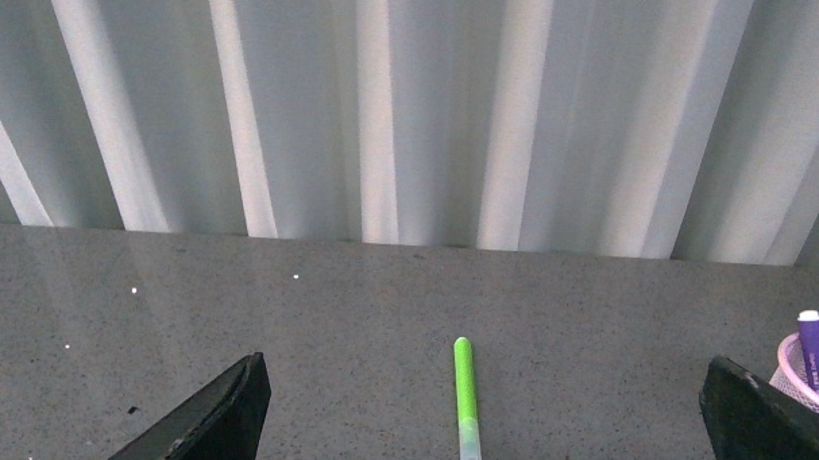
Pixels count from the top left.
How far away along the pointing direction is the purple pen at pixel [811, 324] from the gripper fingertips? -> The remaining forward travel before the fingers are even with the purple pen at pixel [811, 324] is 23.0 cm.
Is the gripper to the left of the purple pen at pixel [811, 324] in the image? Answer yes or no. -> yes
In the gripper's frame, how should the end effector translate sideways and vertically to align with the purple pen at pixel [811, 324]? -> The sideways and vertical offset from the gripper's axis to the purple pen at pixel [811, 324] is 26.3 cm right and 15.8 cm down.
